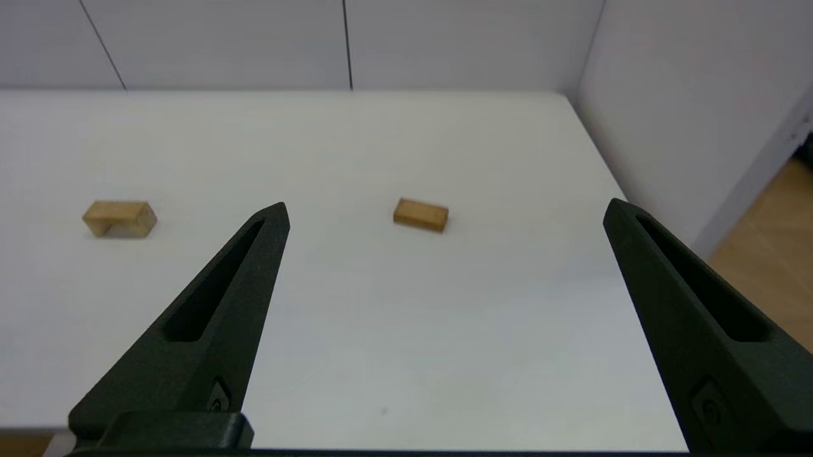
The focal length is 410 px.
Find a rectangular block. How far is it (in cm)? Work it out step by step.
Position in the image: (419, 214)
Edge pixels: (396, 209), (445, 220)
Size in the image = sqrt((445 - 396)^2 + (220 - 209)^2) = 50 px
Actual size ≈ 5.7 cm
Depth = focal length * actual size / size in the image = 410 * 5.7 / 50 = 46.7 cm
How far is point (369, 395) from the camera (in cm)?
32.3
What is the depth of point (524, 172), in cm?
53.6
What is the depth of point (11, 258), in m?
0.424
